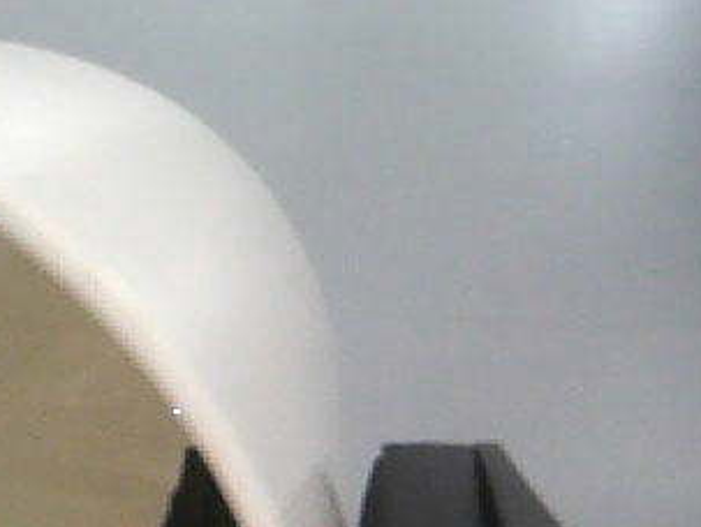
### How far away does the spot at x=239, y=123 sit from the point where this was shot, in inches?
67.1 in

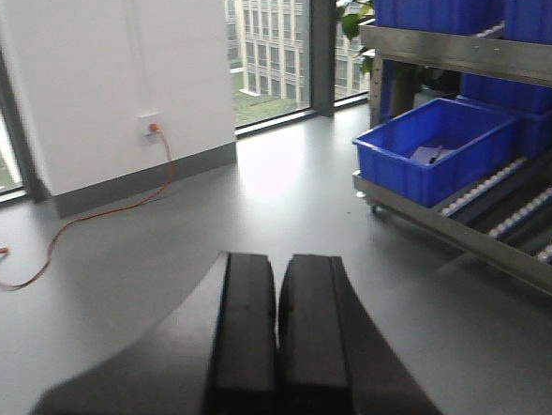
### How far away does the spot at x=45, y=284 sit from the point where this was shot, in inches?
63.8 in

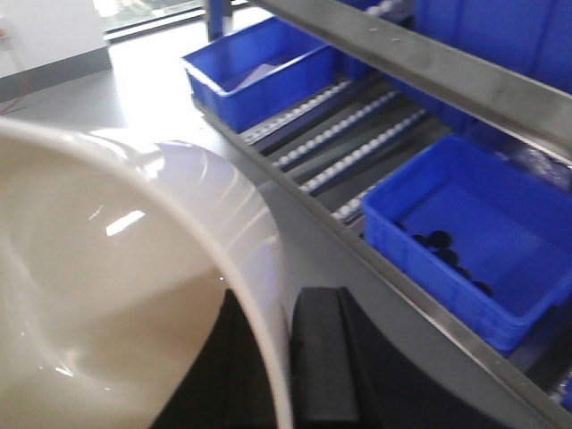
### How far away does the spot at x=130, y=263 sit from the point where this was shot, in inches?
6.4 in

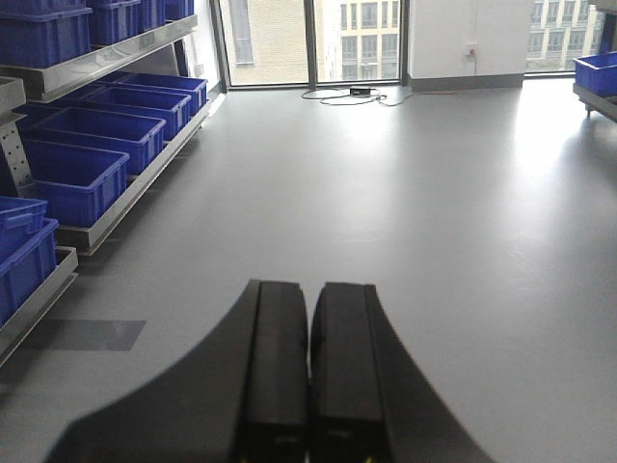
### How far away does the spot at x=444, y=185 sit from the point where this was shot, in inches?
91.9 in

